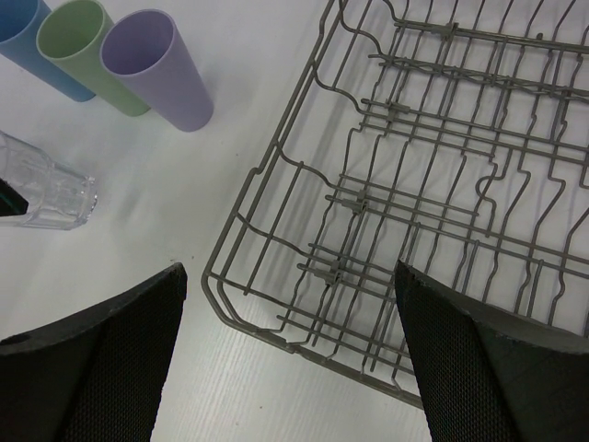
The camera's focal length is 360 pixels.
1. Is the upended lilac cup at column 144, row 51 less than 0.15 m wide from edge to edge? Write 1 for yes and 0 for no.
1
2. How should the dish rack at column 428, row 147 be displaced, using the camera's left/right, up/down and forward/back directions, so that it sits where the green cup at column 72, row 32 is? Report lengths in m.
Left: 0.420 m; up: 0.147 m; forward: 0.030 m.
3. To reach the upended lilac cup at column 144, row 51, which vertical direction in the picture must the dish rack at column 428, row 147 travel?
Up.
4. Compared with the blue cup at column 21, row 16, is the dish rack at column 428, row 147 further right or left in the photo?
Right.
